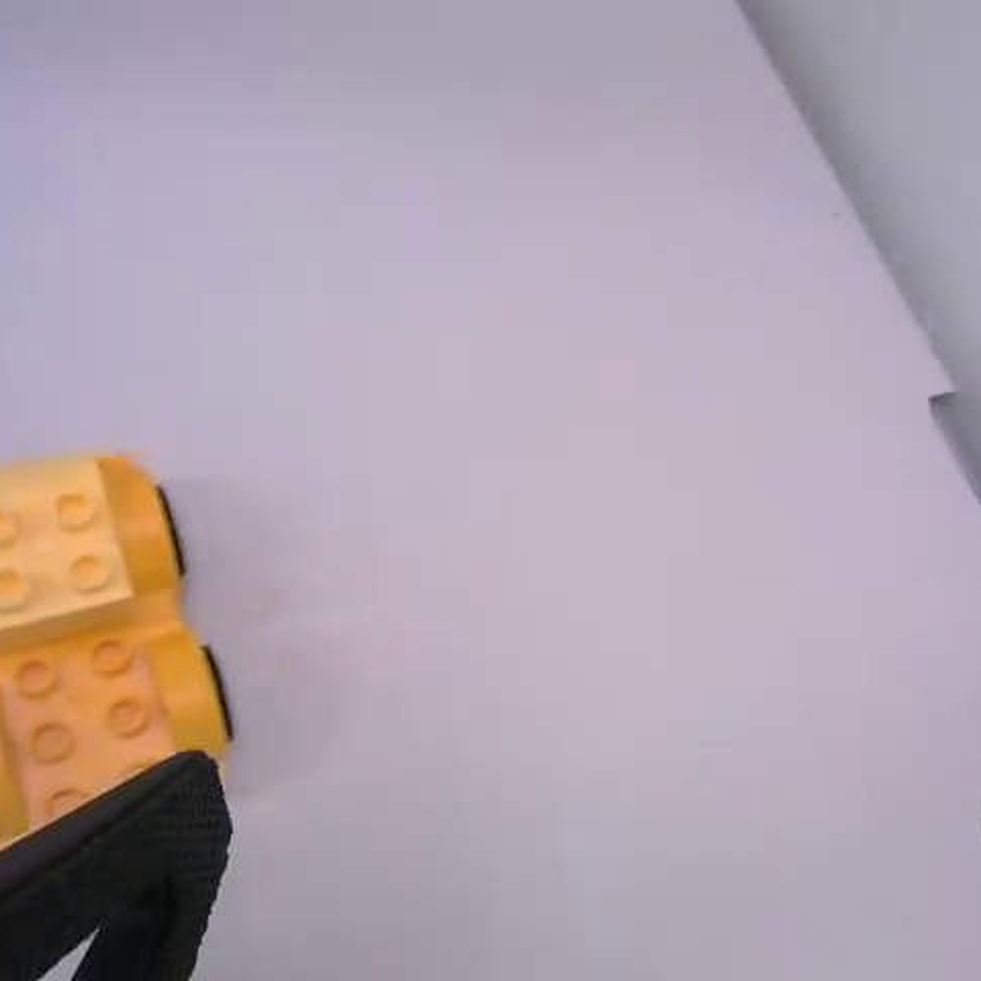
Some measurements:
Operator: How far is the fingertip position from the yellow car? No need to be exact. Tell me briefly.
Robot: The distance separating the yellow car from the fingertips is 16cm.
